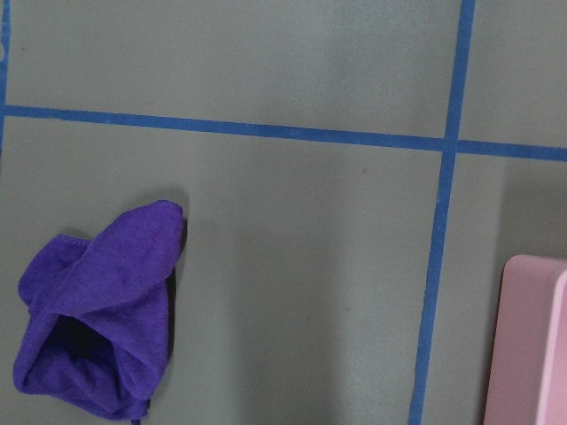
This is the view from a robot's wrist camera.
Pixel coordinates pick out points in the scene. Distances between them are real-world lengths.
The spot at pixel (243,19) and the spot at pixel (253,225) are 6.7 inches apart.
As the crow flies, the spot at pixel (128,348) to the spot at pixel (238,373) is 3.7 inches.
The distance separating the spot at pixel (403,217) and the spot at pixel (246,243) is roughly 5.1 inches.
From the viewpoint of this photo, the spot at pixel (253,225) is 13.5 inches away.
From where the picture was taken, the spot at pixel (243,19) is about 13.3 inches away.
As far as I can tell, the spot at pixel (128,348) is 12.7 inches from the camera.
